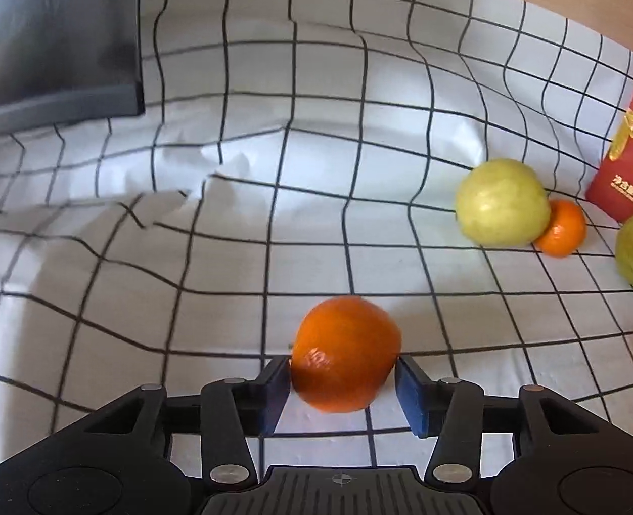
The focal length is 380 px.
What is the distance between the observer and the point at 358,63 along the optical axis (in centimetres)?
22.6

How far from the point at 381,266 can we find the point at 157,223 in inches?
5.26

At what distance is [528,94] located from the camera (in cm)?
28.3

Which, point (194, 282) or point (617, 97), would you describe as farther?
point (617, 97)

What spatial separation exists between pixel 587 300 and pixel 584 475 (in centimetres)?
21.6

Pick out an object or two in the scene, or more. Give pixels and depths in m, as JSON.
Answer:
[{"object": "checked cloth", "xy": [136, 293], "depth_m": 0.174}, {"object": "mandarin", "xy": [346, 353], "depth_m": 0.128}]

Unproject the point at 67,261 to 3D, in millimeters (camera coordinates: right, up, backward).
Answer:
(-119, -1, -152)

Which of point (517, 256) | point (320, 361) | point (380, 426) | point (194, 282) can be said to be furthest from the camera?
point (517, 256)

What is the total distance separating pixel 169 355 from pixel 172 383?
0.015m

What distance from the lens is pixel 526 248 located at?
24.4 cm

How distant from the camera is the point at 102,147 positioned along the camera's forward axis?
0.779 ft

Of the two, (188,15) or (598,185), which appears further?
(598,185)

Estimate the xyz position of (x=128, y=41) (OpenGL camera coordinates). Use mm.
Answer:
(-84, 96, -132)

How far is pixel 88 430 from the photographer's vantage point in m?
0.067

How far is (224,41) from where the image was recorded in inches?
8.57

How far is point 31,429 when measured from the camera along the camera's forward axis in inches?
4.23

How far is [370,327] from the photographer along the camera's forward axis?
13.6 cm

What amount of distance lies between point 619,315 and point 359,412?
20.5cm
